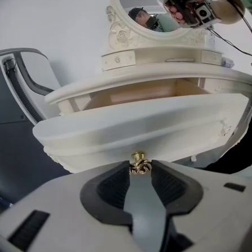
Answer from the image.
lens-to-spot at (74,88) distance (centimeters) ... 18.4
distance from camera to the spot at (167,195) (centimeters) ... 7.5
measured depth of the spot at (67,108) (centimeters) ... 25.3
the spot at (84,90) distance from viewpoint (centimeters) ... 18.1
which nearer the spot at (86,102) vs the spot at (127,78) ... spot at (127,78)
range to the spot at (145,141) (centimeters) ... 11.3
